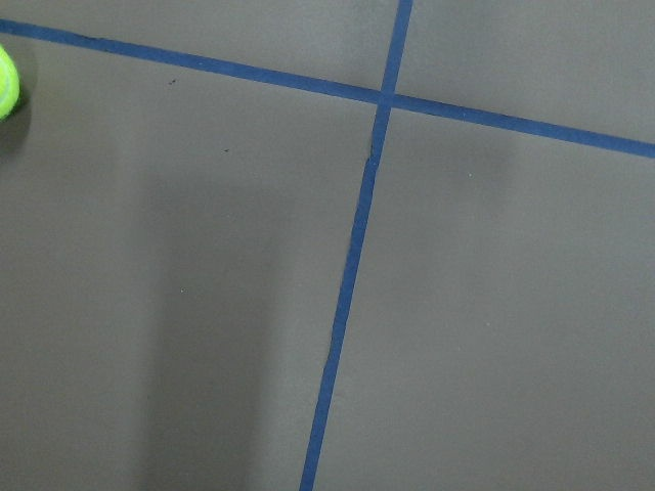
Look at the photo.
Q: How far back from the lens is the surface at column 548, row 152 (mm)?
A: 352 mm
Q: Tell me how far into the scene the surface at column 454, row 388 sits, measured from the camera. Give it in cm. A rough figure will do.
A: 36 cm
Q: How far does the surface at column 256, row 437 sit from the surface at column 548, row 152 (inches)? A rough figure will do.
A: 12 in
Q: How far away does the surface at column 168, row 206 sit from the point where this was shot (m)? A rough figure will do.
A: 0.36 m
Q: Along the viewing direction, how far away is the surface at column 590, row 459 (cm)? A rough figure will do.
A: 36 cm
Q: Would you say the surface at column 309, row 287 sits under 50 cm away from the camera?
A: Yes
